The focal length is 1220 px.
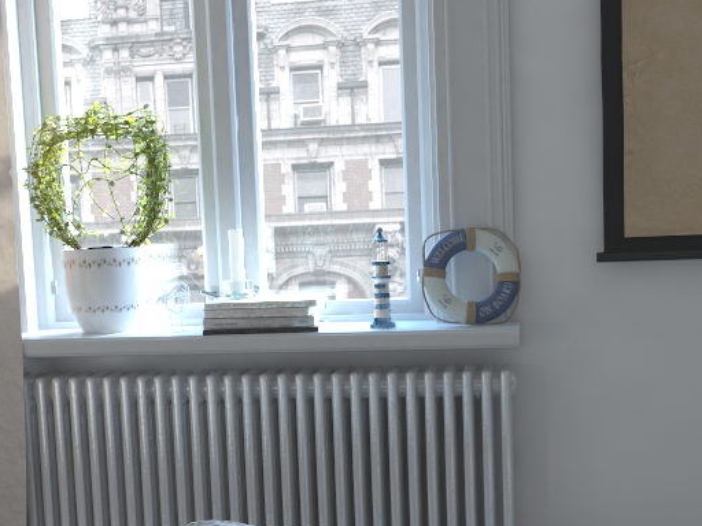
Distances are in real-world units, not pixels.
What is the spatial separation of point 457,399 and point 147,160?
952 millimetres

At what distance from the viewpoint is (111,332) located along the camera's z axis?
2.98 meters

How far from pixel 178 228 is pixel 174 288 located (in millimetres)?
157

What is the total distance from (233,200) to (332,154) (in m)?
0.27

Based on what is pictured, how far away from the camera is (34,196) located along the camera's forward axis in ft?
9.83

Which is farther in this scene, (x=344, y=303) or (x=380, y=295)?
(x=344, y=303)

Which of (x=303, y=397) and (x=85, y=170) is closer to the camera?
(x=303, y=397)

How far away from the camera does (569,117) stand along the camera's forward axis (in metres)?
2.86

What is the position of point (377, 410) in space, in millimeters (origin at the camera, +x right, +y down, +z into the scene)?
(62, 342, 2811)

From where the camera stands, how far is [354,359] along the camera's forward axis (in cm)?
296

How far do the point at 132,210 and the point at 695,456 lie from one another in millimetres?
1527

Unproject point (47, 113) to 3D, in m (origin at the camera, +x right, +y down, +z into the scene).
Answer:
(-0.79, -0.39, 3.15)

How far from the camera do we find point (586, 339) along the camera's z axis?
287cm

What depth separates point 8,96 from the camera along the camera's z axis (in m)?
3.07

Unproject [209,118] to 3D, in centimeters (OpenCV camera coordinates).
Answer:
(-36, -36, 309)

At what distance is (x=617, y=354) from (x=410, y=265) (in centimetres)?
55

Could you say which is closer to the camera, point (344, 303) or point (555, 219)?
point (555, 219)

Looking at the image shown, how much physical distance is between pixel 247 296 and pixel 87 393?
46 centimetres

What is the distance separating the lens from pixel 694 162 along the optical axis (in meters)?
2.79

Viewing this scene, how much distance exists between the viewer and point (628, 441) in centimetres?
287

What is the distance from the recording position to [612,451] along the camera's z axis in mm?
2876
